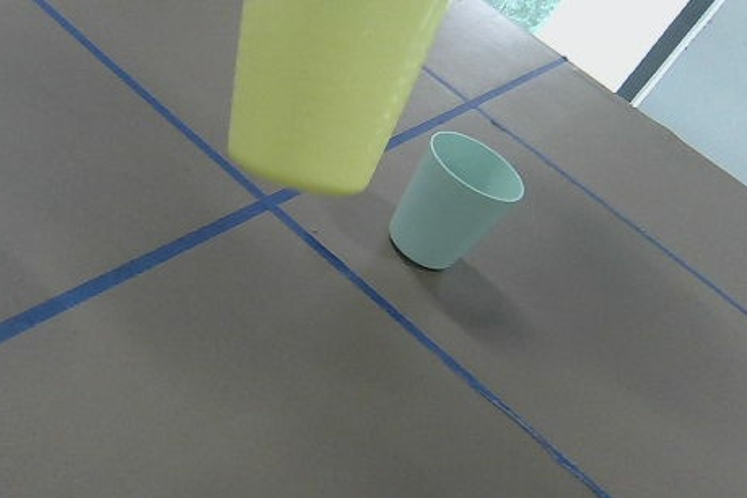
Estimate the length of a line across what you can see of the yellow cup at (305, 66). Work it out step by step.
Actual span ≈ 6.4 cm
Edges: (238, 48), (409, 94)
Span in the image = √((409 − 238)² + (94 − 48)²) = 177 px
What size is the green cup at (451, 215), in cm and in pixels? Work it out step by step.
Actual span ≈ 10.1 cm
Edges: (426, 266), (486, 147)
Span in the image = √((486 − 426)² + (266 − 147)²) = 133 px
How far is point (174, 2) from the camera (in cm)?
71.1
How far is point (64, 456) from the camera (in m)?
0.335
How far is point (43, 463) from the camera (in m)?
0.329
